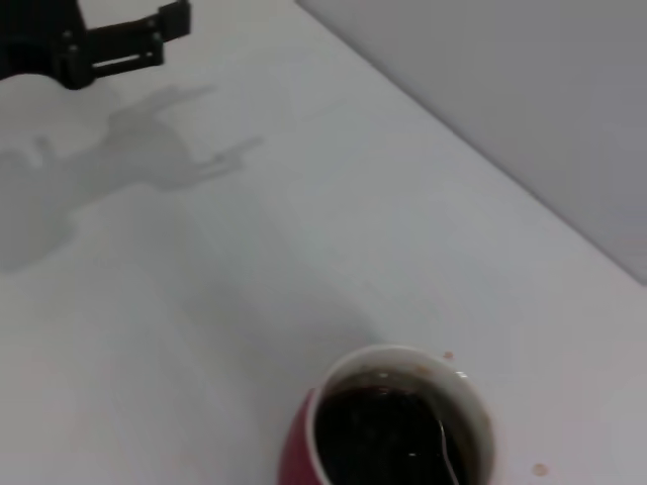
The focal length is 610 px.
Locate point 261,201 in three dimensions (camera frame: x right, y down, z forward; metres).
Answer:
(-0.047, -0.029, 0.414)

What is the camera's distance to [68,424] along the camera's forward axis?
30.9cm

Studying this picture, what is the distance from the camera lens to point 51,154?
41.5 centimetres

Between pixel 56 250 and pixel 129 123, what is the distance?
11.7 cm

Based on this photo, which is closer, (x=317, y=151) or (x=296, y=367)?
(x=296, y=367)

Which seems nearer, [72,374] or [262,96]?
[72,374]

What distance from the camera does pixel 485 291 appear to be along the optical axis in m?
0.392

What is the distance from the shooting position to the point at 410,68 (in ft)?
1.594

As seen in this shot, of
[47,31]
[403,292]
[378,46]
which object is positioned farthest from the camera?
[378,46]

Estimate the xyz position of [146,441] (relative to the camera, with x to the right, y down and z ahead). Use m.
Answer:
(-0.092, 0.099, 0.309)

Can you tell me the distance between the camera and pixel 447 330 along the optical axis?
1.217ft

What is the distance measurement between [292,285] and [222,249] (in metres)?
0.051

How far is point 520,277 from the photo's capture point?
40.3 cm

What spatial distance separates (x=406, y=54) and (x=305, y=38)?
0.100 m

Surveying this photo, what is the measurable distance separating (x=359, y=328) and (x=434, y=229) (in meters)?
0.097

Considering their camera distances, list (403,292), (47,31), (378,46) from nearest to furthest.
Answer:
(47,31)
(403,292)
(378,46)

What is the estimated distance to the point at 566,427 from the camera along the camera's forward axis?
34.4 centimetres

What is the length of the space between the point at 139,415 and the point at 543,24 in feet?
1.041

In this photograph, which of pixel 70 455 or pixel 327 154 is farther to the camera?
pixel 327 154

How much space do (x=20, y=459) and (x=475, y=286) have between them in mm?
272

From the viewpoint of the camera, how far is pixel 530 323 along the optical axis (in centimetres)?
38.2

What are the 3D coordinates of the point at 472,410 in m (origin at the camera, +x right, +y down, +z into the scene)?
(0.058, 0.069, 0.253)

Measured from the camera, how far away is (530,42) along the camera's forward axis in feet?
1.249
